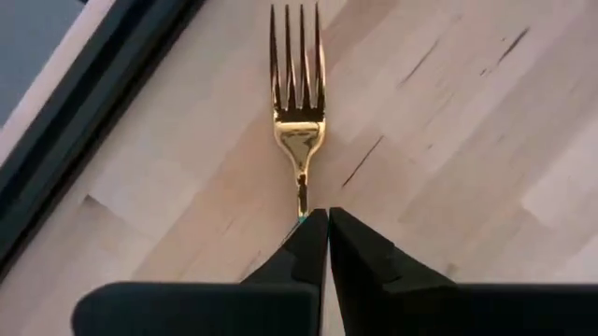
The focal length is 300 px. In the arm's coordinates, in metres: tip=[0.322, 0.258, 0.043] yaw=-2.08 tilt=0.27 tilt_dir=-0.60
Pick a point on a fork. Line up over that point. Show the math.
Fork: pixel (300, 119)
Spot straight below the gripper: (319, 201)
Error right in the picture: about -0.010 m
Error up in the picture: about 0.040 m
Picture right, in the arm's axes = (cos(yaw), sin(yaw)) = (cos(-2.08), sin(-2.08)) = (-0.487, -0.873)
Picture up, in the arm's axes = (-sin(yaw), cos(yaw)) = (0.873, -0.487)
Move = error right * picture right + error up * picture up = -0.010 * (-0.487, -0.873) + 0.040 * (0.873, -0.487) = (0.040, -0.011) m
Target = tip + move = (0.322, 0.258) + (0.040, -0.011) = (0.362, 0.247) m
Length of the move = sqrt(0.040^2 + (-0.011)^2) = 0.041 m
Already lined up (within 0.02 m)? 0.041 >= 0.02, so no
